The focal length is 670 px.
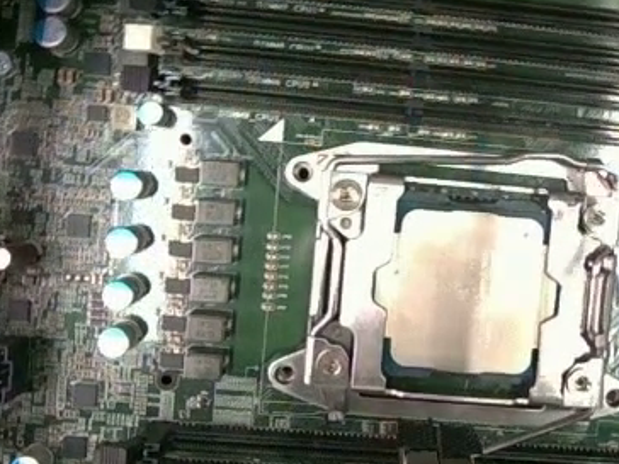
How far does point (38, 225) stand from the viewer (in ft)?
0.638

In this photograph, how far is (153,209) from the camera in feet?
0.630

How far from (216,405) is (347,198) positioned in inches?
2.73

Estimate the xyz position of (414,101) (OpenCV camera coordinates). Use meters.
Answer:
(0.029, -0.036, 0.184)

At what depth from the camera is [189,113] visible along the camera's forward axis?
0.620 feet

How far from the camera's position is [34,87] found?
7.54 inches

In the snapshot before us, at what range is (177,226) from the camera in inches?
7.55

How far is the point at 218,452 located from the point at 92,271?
0.061 meters

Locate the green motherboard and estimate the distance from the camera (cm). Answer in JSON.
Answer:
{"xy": [73, 337], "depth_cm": 19.7}

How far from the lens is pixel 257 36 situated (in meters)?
0.185

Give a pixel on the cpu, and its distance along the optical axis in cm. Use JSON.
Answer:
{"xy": [465, 286], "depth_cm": 18.1}

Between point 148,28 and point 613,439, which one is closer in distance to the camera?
point 148,28

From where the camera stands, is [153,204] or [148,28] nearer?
[148,28]

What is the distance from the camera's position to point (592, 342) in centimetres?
18.2

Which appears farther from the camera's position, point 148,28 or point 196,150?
point 196,150

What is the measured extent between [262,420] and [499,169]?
9.7 centimetres

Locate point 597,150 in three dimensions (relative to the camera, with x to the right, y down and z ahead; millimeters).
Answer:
(82, -23, 182)

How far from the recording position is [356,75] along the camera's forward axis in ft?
0.603

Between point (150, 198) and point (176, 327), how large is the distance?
36mm
